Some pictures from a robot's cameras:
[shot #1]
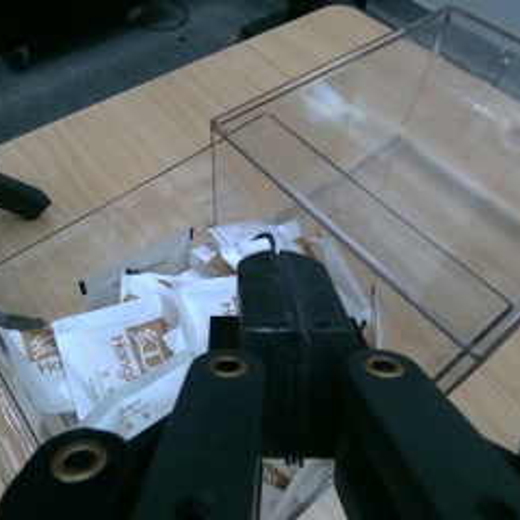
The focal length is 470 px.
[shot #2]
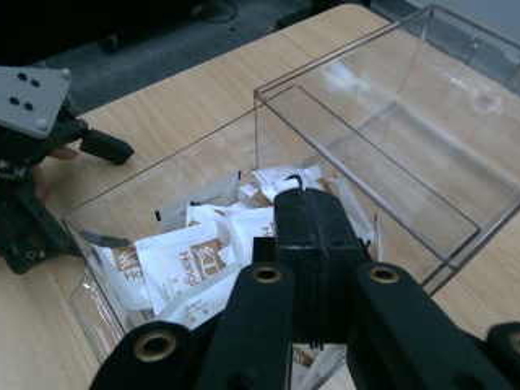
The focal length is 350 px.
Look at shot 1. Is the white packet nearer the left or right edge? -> left
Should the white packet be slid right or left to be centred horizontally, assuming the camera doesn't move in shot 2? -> right
